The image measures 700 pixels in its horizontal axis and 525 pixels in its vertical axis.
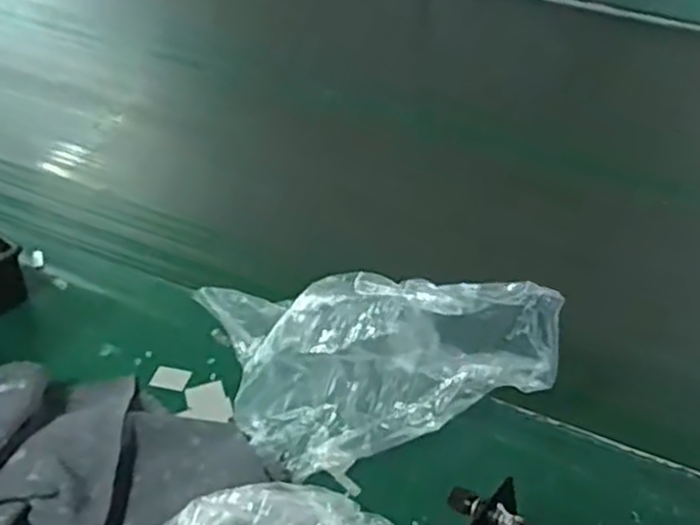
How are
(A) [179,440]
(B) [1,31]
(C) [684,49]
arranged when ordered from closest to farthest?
(A) [179,440] → (C) [684,49] → (B) [1,31]

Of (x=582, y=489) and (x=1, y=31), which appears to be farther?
(x=1, y=31)

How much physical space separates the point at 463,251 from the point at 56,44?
0.907m

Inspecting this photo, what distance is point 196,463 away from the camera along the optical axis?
61.5cm

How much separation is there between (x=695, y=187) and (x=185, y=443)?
3.521ft

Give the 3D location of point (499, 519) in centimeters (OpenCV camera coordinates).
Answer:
(9.4, 16.1, 44.8)

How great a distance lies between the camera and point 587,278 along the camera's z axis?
1.487 m

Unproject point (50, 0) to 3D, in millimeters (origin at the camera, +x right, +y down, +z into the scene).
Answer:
(-547, -475, 1568)

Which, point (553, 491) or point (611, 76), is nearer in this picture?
point (553, 491)

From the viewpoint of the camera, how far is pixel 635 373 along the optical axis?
140.5 centimetres

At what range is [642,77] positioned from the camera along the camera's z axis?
135.8cm

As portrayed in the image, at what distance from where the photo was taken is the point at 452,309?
581 mm

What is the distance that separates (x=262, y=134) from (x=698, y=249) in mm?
958

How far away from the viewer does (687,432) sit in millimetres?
1314

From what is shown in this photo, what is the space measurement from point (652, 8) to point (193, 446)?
3.700 feet

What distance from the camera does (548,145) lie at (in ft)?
4.953

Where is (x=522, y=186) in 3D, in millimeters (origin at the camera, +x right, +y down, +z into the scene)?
(358, -149, 1539)

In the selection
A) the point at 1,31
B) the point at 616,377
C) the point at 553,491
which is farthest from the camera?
the point at 1,31

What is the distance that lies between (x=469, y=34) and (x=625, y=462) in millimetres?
1091

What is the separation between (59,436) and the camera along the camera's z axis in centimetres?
61.3

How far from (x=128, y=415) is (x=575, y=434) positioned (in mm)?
377

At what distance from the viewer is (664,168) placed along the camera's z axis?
1.367m

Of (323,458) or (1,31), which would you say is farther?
(1,31)
